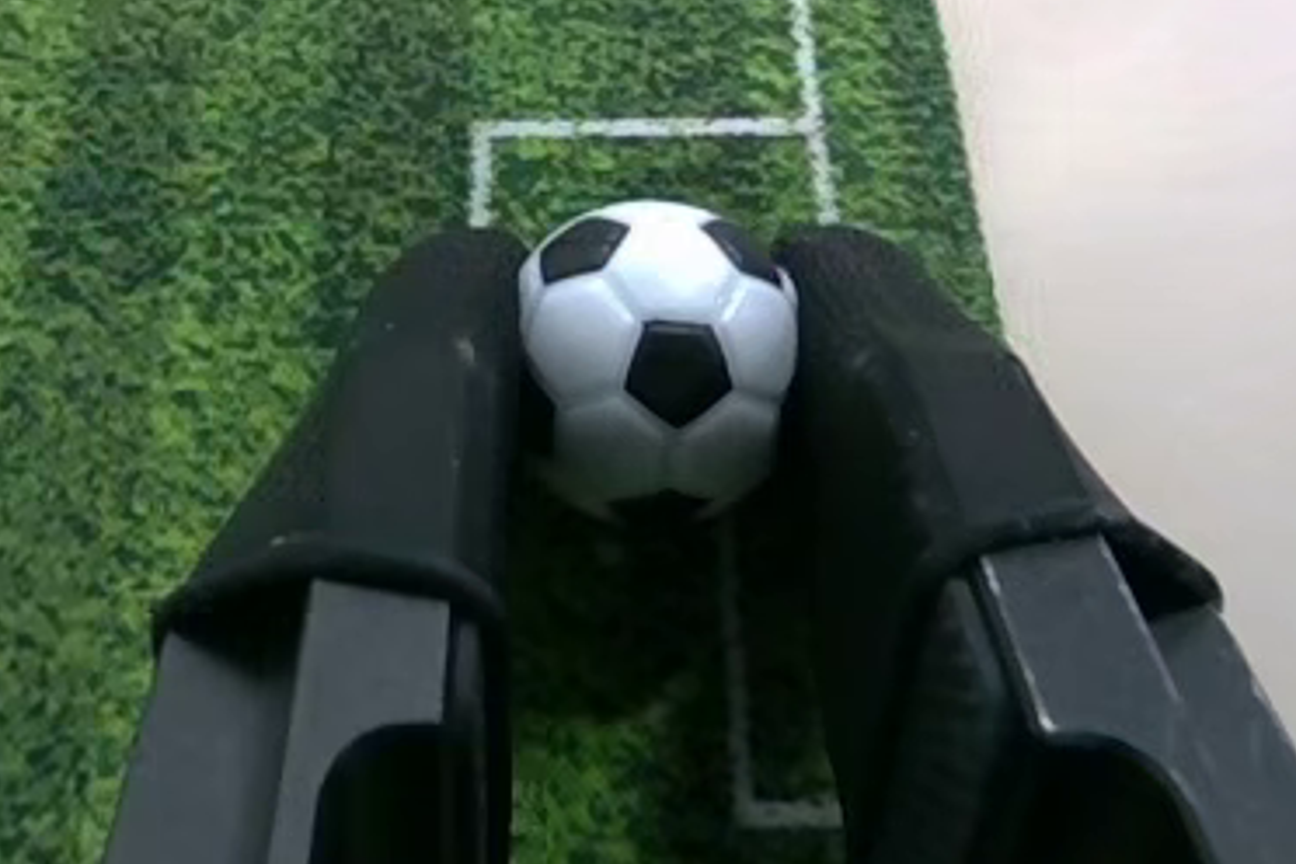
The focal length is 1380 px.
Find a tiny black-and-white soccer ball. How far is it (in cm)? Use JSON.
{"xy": [660, 357], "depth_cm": 8.4}
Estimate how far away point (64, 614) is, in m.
0.103
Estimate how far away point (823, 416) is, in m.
0.081
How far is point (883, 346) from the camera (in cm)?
7.6
